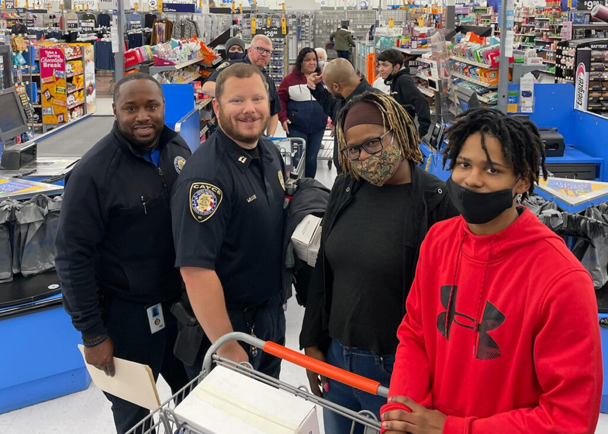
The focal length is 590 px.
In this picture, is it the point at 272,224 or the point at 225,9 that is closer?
the point at 272,224

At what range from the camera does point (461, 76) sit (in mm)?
6859

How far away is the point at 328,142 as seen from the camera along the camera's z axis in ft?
30.3

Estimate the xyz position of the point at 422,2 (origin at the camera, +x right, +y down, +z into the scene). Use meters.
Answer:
(5.44, -9.84, 26.92)

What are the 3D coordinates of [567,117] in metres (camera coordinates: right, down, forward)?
(2.70, -1.02, 6.02)

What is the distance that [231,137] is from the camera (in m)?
1.89

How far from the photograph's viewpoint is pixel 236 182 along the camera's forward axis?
184 cm

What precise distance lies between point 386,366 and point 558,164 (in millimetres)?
4248

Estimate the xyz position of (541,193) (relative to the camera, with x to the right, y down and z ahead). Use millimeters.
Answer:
(1283, -125, 3166)

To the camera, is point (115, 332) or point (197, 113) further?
point (197, 113)

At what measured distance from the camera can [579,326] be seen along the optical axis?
1.03m

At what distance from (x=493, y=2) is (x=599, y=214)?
62.6 ft

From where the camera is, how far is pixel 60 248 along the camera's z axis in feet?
6.40

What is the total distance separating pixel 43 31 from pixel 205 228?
1732cm

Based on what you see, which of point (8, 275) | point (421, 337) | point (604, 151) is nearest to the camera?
point (421, 337)

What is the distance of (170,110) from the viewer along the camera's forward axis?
6328 mm

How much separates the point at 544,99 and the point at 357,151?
5.07m

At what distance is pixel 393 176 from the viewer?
5.20ft

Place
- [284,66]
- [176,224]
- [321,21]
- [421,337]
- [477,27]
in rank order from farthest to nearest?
[321,21], [284,66], [477,27], [176,224], [421,337]

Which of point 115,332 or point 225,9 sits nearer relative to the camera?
point 115,332

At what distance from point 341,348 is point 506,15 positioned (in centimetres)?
451

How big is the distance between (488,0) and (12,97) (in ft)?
64.3

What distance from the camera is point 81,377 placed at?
10.5 ft
